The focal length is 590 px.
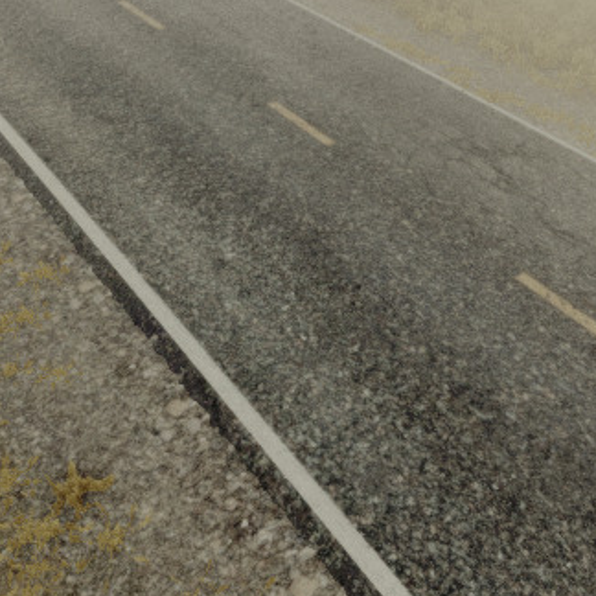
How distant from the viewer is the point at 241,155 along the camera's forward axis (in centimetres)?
833

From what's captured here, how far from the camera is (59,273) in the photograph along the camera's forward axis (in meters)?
6.77

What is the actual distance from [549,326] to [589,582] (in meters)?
2.69

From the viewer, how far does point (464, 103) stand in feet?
33.7

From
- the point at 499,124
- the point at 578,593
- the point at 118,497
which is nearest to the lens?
the point at 578,593

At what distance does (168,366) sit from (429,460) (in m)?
2.64

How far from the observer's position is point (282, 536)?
4.71 metres

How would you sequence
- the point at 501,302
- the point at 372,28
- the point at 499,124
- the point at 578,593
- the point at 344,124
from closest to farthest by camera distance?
the point at 578,593, the point at 501,302, the point at 344,124, the point at 499,124, the point at 372,28

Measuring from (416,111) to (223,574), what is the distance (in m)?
7.87

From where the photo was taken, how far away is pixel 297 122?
9105 mm

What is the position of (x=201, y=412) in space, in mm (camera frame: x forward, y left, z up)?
(5490, 867, -1056)

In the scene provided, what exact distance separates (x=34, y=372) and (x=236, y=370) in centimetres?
191

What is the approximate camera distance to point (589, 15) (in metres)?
15.1

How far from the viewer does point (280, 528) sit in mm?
4754

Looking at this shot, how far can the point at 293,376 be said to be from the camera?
5.66 m

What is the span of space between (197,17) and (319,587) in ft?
36.4

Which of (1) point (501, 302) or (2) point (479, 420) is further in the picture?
(1) point (501, 302)

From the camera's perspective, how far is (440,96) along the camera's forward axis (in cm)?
1038

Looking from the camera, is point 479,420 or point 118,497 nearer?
point 118,497

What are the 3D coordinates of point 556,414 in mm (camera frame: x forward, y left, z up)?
(5398, -2449, -1100)

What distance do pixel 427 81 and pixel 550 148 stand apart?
277 centimetres

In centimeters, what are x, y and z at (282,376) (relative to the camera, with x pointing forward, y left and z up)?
(566, 13, -75)

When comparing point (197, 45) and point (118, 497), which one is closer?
point (118, 497)
